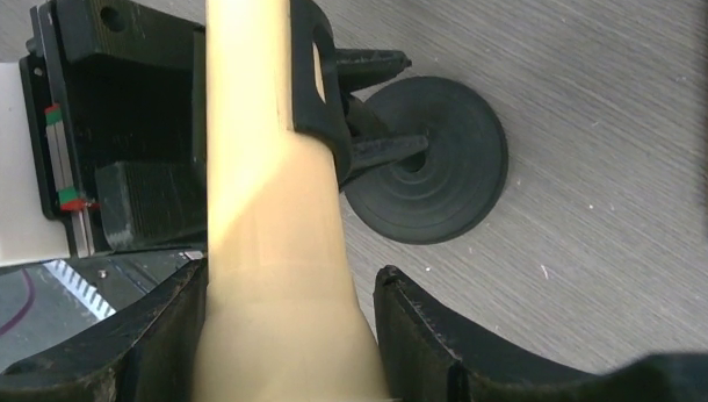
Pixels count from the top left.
**Compute the norm of the vector from point 342,166 to point 569,145.
(A) 5.4 in (B) 9.0 in (C) 15.0 in**
B

**For this image, determine the depth of point 508,352.
(A) 10.3 in (B) 3.3 in (C) 1.8 in (D) 5.8 in**
B

**Where along the depth axis is point 239,84, counting from the camera?
(A) 5.1 in (B) 10.4 in (C) 1.3 in (D) 2.5 in**
A

